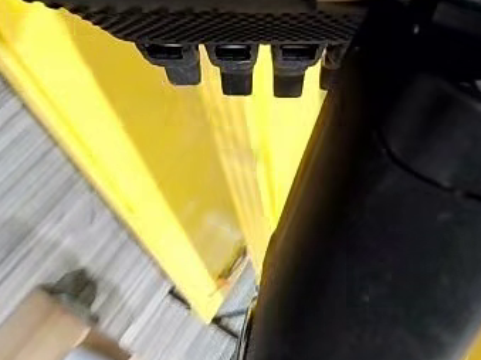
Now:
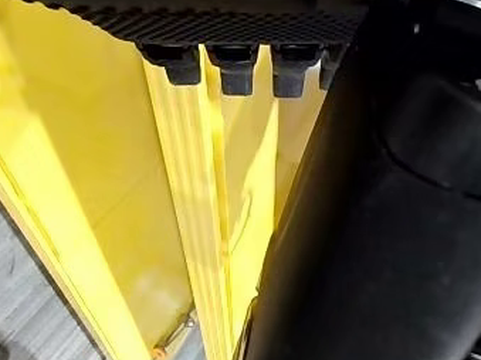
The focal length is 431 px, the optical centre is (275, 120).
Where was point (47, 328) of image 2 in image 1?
[125, 263]
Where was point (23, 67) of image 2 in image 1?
[88, 54]
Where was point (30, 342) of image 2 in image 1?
[113, 276]
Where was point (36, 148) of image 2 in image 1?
[106, 122]
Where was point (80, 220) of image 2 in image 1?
[147, 179]
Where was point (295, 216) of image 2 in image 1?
on the gripper
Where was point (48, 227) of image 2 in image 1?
[122, 187]
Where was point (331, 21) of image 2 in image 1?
on the gripper
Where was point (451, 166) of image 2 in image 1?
on the gripper
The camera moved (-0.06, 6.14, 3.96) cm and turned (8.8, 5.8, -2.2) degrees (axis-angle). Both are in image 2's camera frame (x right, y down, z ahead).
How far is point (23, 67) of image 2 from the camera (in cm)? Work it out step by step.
Same point in image 1: (88, 54)
Lens distortion: small
Without the rotation = (88, 54) rotated by (-8.8, -5.8, 2.2) degrees = (38, 111)
Disparity in y = 111 - 67 = 44 px
Pixels from centre = 111 - 120 = -9 px
Depth = (focal length * move down - pixels from centre * move ahead) / disparity = (431 * 6.14 - (-9) * 3.96) / 44 = (2646.34 - (-35.64)) / 44 = 2681.98 / 44 = 61.0 cm
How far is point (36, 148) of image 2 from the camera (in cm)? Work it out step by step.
Same point in image 1: (106, 122)
Lens distortion: small
Without the rotation = (106, 122) rotated by (-8.8, -5.8, 2.2) degrees = (50, 183)
Disparity in y = 183 - 148 = 35 px
Pixels from centre = 183 - 120 = 63 px
Depth = (focal length * move down - pixels from centre * move ahead) / disparity = (431 * 6.14 - 63 * 3.96) / 35 = (2646.34 - 249.48) / 35 = 2396.86 / 35 = 68.5 cm
